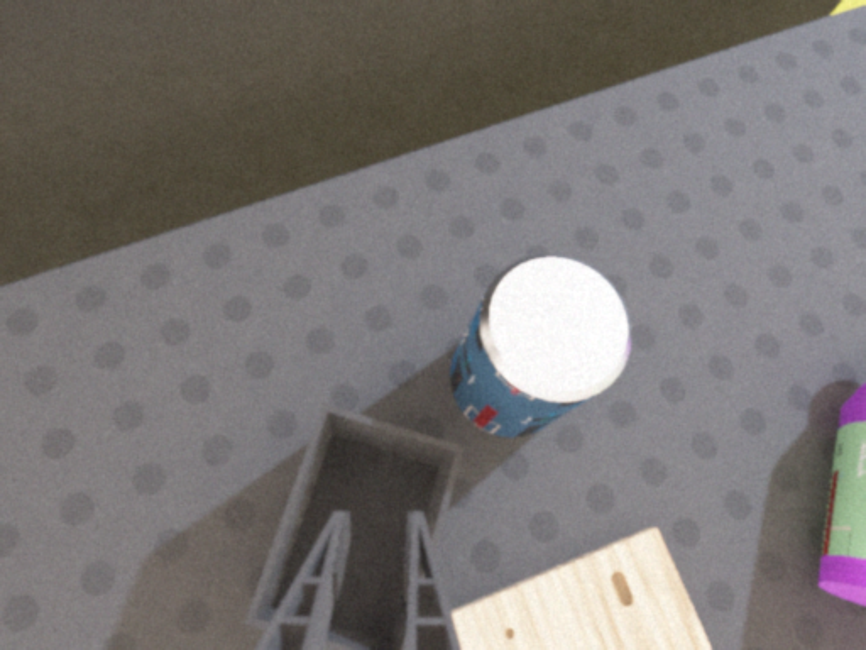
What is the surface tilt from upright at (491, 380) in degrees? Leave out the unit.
0
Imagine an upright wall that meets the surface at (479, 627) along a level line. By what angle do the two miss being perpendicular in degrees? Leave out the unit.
0
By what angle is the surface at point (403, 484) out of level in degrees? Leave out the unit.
0
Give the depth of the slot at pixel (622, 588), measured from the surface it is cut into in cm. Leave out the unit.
0.8
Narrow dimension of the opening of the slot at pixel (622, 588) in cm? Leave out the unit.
0.9
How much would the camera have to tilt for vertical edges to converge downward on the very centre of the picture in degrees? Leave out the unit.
20
